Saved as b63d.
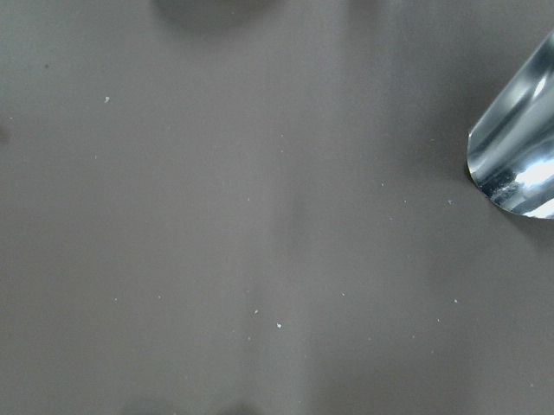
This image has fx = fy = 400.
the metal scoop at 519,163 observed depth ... 25 cm.
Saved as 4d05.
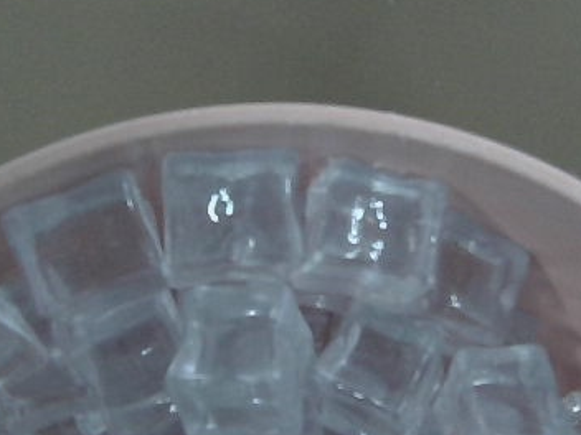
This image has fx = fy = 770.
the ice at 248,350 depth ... 14 cm.
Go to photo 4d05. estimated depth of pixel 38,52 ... 23 cm.
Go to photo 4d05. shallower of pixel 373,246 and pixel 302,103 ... Pixel 373,246.
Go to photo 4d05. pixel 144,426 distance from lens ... 15 cm.
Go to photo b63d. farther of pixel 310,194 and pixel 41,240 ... Pixel 41,240.
